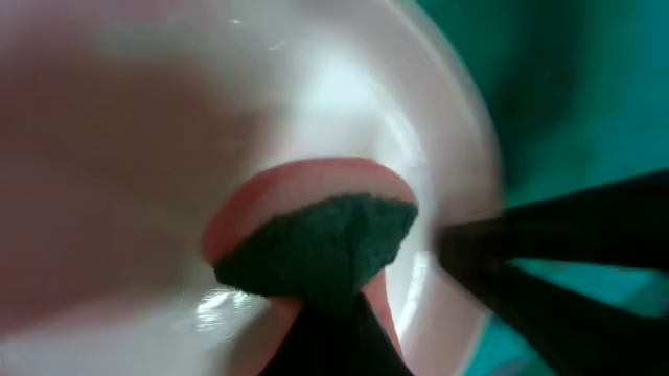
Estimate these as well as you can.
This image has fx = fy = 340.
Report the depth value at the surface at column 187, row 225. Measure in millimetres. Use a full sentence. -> Relative to the camera, the surface at column 187, row 225 sits at a depth of 87 mm.
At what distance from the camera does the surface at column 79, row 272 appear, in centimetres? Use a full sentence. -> In camera coordinates, the surface at column 79, row 272 has a depth of 8.0 cm.
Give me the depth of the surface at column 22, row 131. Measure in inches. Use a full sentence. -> The estimated depth of the surface at column 22, row 131 from the camera is 2.7 in.
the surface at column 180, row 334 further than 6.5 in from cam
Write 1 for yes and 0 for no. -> 0
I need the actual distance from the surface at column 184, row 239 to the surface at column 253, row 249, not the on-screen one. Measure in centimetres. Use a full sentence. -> Between the surface at column 184, row 239 and the surface at column 253, row 249, the distance is 1.8 cm.
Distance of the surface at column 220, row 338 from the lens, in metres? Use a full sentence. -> The surface at column 220, row 338 appears at a camera distance of 0.095 m.
